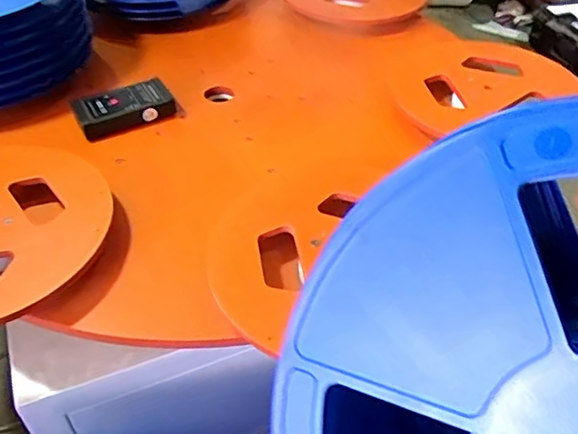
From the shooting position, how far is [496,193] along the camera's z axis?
29.0 cm

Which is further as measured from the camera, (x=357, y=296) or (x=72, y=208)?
(x=72, y=208)

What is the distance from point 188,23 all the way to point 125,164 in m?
0.385

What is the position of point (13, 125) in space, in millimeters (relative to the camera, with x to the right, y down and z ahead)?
(-411, -136, 874)

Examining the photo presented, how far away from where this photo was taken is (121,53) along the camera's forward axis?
3.293 ft

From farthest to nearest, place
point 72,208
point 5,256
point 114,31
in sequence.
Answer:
point 114,31
point 72,208
point 5,256

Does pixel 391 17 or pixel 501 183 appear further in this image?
pixel 391 17

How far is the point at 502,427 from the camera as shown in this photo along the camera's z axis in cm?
27.8

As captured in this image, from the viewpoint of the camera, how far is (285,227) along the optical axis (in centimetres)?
62.6

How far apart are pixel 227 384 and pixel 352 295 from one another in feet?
1.566

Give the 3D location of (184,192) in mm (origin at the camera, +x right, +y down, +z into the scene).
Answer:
(-143, -33, 800)

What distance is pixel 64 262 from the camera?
0.602 m

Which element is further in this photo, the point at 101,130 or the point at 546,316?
the point at 101,130

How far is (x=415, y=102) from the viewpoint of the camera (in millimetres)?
1032

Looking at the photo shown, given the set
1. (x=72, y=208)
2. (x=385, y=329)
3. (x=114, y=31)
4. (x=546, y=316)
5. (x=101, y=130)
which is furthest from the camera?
(x=114, y=31)

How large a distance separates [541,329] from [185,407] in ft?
1.855

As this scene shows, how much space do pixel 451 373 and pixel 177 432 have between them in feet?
1.873

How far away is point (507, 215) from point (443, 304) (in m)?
0.056

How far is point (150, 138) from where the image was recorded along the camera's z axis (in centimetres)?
81.4

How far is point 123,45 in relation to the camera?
3.309 feet

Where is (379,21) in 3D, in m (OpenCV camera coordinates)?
(0.162, -0.351, 1.049)

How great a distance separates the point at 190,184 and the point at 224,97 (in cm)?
17.3

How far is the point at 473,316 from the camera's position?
29.5cm
